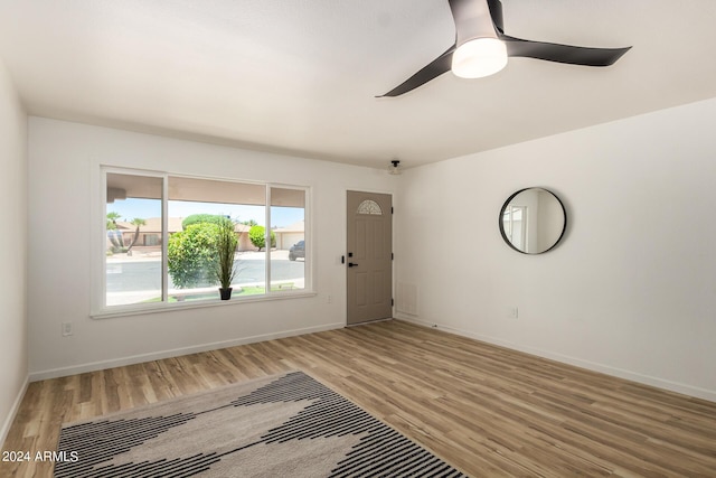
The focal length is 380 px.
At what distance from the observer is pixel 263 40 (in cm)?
213

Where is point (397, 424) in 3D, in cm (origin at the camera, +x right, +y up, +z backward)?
(28, -130, -263)

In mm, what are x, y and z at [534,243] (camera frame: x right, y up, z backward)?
(1976, -50, -4207)

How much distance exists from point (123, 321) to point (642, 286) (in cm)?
505

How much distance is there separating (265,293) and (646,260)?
410cm

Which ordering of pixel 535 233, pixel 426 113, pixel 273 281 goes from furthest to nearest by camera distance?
pixel 273 281
pixel 535 233
pixel 426 113

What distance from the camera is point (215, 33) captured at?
6.75 ft

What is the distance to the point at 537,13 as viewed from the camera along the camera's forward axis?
6.20 feet

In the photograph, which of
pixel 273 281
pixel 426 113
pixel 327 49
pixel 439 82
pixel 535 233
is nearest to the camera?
pixel 327 49

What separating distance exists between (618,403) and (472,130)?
2.73 m

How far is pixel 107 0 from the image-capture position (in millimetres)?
1779

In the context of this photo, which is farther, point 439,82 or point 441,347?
point 441,347

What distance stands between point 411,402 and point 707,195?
2.94 meters

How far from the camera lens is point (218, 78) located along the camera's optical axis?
2645mm

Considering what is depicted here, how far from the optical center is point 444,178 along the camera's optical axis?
5293mm

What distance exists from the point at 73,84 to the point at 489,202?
168 inches

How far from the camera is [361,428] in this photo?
2566mm

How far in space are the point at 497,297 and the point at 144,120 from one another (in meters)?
4.29

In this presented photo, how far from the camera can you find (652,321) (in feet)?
11.0

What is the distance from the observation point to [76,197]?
3641 millimetres

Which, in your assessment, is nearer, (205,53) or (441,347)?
(205,53)

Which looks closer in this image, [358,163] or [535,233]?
[535,233]

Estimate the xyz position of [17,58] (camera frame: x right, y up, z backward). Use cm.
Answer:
(-214, 113, -236)
